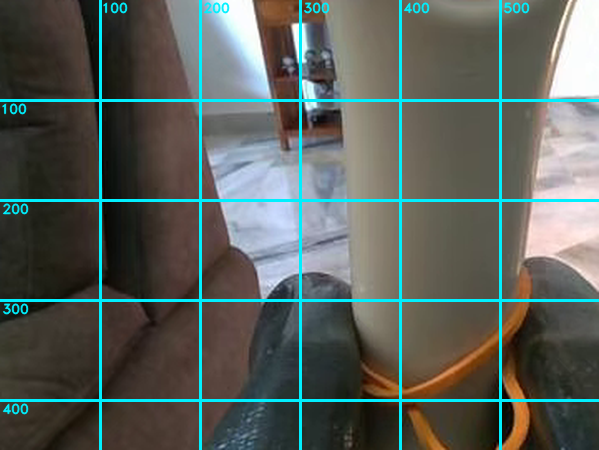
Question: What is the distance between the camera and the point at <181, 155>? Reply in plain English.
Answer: 0.866m.

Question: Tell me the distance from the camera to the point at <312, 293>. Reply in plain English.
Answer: Maybe 0.085m.

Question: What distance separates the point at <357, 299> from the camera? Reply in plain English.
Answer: About 0.079m.

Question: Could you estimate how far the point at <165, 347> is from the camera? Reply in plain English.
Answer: The camera is 0.795m from the point at <165, 347>.

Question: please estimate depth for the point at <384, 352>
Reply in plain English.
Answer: 0.076m from the camera.

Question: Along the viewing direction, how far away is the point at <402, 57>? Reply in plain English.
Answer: 0.061m from the camera.

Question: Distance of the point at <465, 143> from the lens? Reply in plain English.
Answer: It's 0.063m away.

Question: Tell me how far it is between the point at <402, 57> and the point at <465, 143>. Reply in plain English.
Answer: ~0.010m

